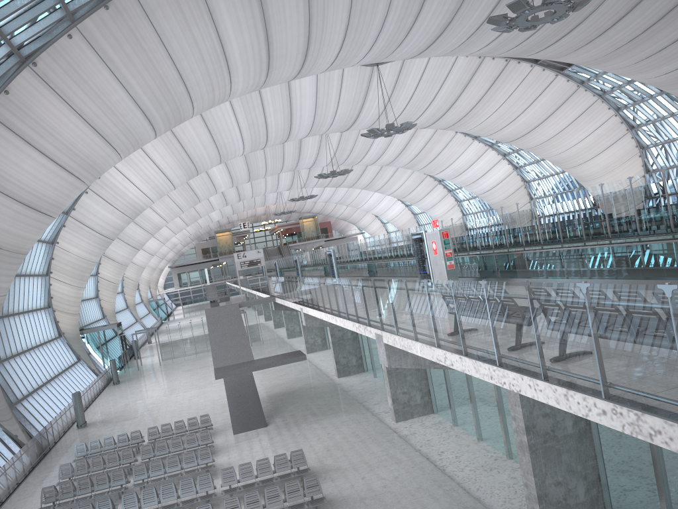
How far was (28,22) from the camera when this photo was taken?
61.1 feet

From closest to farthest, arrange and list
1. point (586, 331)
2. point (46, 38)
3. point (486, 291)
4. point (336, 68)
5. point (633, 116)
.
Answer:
point (586, 331)
point (486, 291)
point (46, 38)
point (336, 68)
point (633, 116)

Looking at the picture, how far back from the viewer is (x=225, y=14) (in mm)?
23605

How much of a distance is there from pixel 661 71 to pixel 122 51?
102 ft

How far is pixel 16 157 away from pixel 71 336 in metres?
23.7

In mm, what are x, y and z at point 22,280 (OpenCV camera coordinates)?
(-19040, 1532, 35287)

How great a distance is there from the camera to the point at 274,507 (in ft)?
53.7

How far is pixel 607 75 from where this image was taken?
1723 inches

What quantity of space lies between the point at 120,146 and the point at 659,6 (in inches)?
1100

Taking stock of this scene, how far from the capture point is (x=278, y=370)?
121ft

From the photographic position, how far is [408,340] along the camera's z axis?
10.3 m

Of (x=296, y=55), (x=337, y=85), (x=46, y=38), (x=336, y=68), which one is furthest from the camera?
(x=337, y=85)

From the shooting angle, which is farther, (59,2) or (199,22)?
(199,22)

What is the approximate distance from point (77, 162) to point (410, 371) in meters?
16.7

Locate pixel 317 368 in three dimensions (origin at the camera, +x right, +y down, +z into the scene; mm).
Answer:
(-1317, 6950, 35935)

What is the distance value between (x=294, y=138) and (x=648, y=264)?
41095mm

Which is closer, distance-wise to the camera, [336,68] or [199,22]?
[199,22]

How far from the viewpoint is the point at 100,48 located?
21.9 metres

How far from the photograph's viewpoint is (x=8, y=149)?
22.4m

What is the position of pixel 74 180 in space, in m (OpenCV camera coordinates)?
(-11.87, -3.31, 26.35)

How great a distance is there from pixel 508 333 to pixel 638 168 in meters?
51.6

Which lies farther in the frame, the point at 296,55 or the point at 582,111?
the point at 582,111

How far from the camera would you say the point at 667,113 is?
44973mm
